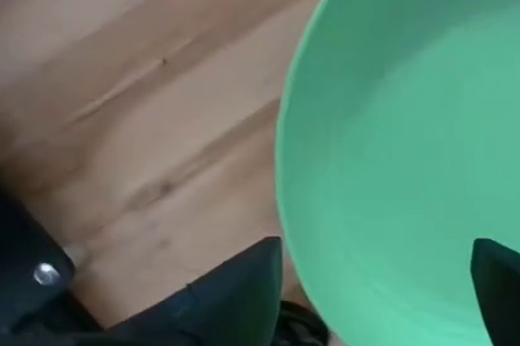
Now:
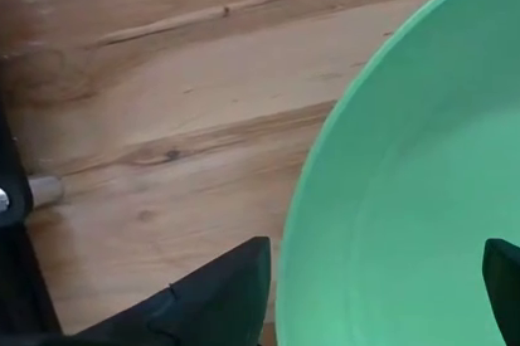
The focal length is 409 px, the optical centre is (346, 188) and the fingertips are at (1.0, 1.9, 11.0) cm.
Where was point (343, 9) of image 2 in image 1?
[256, 25]
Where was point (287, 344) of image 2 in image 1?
[316, 296]
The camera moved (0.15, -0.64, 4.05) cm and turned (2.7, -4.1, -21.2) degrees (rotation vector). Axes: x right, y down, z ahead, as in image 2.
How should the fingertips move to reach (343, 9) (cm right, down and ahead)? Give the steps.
In image 1: (256, 25)
Lens distortion: small
Without the rotation = (256, 25) rotated by (-2.7, 4.1, 21.2) degrees = (346, 32)
Shift in y = 32 − 9 = 23 px
Pixels from centre = 32 − 188 = -156 px
Depth = (focal length × move down − pixels from centre × move ahead) ÷ shift = (409 × (-0.64) − (-156) × 4.05) ÷ 23 = (-261.76 − (-631.8)) ÷ 23 = 370.04 ÷ 23 = 16.1 cm
Right of the camera = (x − centre x) × depth ÷ focal length = (343 − 346) × 16.1 ÷ 409 = -0.1 cm
Down from the camera = (y − centre y) × depth ÷ focal length = (9 − 188) × 16.1 ÷ 409 = -7.0 cm
From the fingertips = (right, down, depth) − fingertips = (-0.1, -7.0, 16.1) − (1.0, 1.9, 11.0) = (-1.1, -8.9, 5.1) cm
Between the fingers? no
